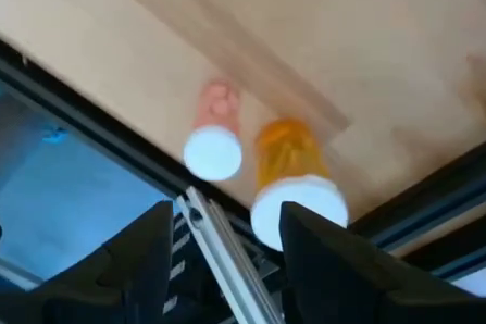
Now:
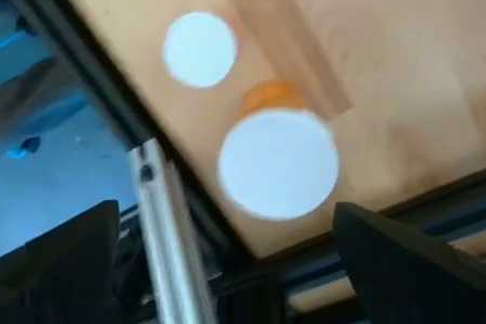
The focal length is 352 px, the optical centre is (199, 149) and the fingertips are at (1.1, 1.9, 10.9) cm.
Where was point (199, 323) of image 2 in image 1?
[262, 315]
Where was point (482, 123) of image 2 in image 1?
[473, 106]
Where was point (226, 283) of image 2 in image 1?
[282, 278]
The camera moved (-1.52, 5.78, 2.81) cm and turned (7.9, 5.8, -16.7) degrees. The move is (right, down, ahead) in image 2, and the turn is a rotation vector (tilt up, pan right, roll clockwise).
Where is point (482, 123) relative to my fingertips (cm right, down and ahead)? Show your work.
Match in image 1: (473, 106)
Lens distortion: small
With the camera's turn undone = (473, 106) rotated by (-7.9, -5.8, 16.7) degrees = (416, 226)
Shift in y = 226 - 123 = 103 px
Pixels from centre = 226 - 149 = 77 px
Depth = (focal length * move down - pixels from centre * move ahead) / shift = (352 * 5.78 - 77 * 2.81) / 103 = (2034.56 - 216.37) / 103 = 1818.19 / 103 = 17.7 cm
Right of the camera: about 14.5 cm
Down from the camera: about -1.3 cm
Offset = (right, down, depth) - fingertips = (14.5, -1.3, 17.7) - (1.1, 1.9, 10.9) = (13.4, -3.2, 6.8) cm
Between the fingers? no
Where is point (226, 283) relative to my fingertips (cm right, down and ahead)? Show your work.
Match in image 1: (282, 278)
Lens distortion: small
With the camera's turn undone = (282, 278) rotated by (-7.9, -5.8, 16.7) degrees = (200, 348)
Shift in y = 348 - 283 = 65 px
Pixels from centre = 348 - 149 = 199 px
Depth = (focal length * move down - pixels from centre * move ahead) / shift = (352 * 5.78 - 199 * 2.81) / 65 = (2034.56 - 559.19) / 65 = 1475.37 / 65 = 22.7 cm
Right of the camera = (x - centre x) * depth / focal length = (226 - 199) * 22.7 / 352 = 1.7 cm
Down from the camera = (y - centre y) * depth / focal length = (283 - 149) * 22.7 / 352 = 8.6 cm
Offset = (right, down, depth) - fingertips = (1.7, 8.6, 22.7) - (1.1, 1.9, 10.9) = (0.6, 6.7, 11.8) cm
Between the fingers? no
